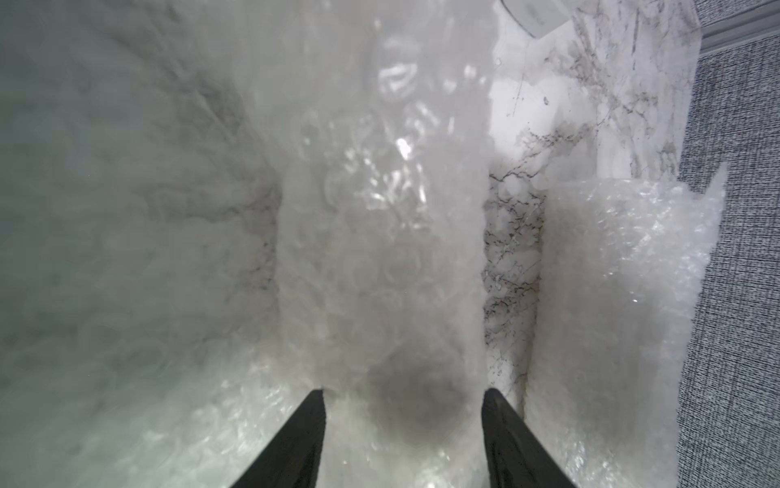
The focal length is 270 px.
how far should the hand go to the side and up or down to be in front of the bubble wrap seen at (629,236)
In mm, please. Digits only. Use signs: + is right and up. [153, 14]
How far forward of the tool tip is the bubble wrap seen at (629,236), along the tool axis? In mm, please. Digits only. 100
